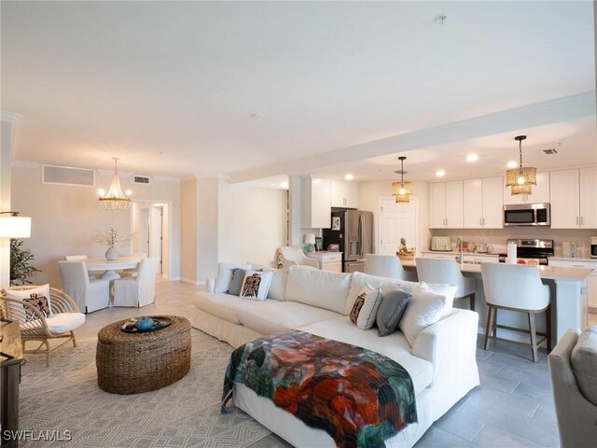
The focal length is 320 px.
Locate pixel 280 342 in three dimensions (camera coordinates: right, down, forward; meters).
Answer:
(-0.14, 0.88, 2.43)

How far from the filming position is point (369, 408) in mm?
1715

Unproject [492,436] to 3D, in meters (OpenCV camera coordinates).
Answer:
(1.28, 1.40, 2.15)

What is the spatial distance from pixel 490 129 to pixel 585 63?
1156mm

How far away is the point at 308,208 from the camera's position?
668 cm

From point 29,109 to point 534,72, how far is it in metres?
4.86

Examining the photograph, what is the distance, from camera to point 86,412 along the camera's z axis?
2.45 metres

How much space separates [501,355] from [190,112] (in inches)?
169

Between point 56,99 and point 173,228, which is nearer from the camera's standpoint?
point 56,99

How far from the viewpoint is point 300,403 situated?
6.34 feet

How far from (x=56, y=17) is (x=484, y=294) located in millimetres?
4684

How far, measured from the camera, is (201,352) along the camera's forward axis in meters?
3.63

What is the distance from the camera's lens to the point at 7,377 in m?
1.70

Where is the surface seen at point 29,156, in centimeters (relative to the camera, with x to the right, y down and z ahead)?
(-475, -119, 573)

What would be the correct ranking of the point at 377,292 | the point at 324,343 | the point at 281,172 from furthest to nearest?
the point at 281,172, the point at 377,292, the point at 324,343

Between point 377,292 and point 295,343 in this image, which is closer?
point 295,343

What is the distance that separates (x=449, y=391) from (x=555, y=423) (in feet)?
2.38

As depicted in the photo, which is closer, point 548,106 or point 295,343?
point 295,343

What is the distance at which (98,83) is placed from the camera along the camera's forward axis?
2.87m

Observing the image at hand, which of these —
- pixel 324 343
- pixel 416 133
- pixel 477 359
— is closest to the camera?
pixel 324 343

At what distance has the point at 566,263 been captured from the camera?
5.51 meters

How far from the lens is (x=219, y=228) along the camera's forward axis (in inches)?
306

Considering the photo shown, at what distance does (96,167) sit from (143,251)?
389 centimetres
